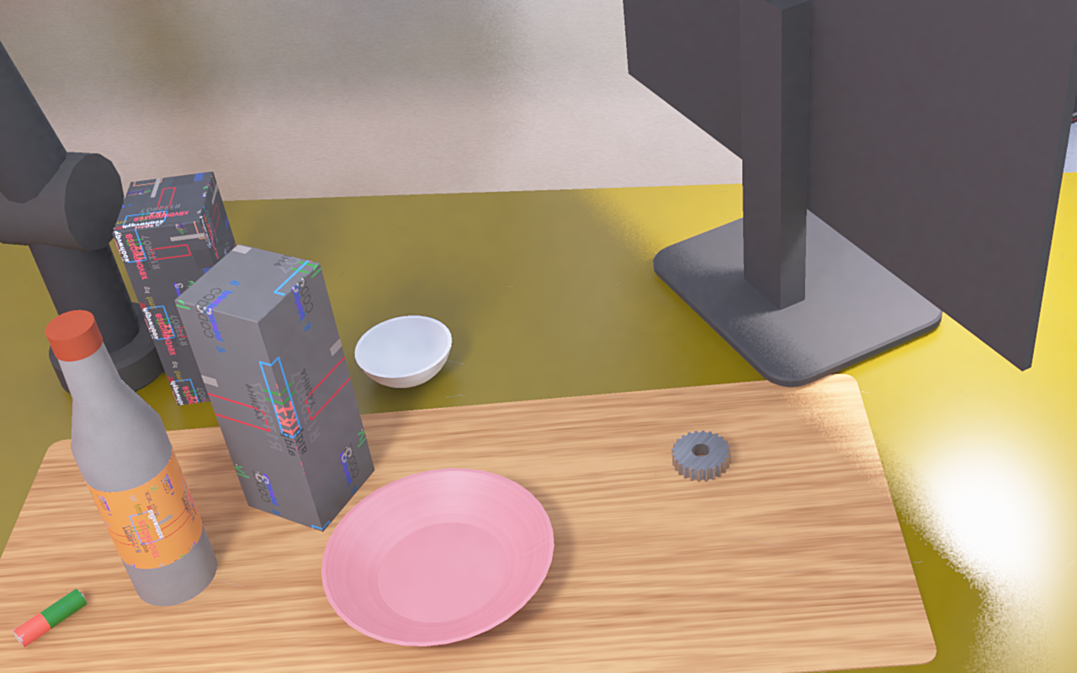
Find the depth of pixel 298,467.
36.0 in
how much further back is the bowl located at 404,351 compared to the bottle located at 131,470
10.6 in
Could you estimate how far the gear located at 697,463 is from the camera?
37.4 in
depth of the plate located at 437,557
36.1 in
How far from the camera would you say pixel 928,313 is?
41.7 in
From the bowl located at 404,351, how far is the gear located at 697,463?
11.5 in
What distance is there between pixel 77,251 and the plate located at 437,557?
15.5 in
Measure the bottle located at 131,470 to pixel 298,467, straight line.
4.8 in
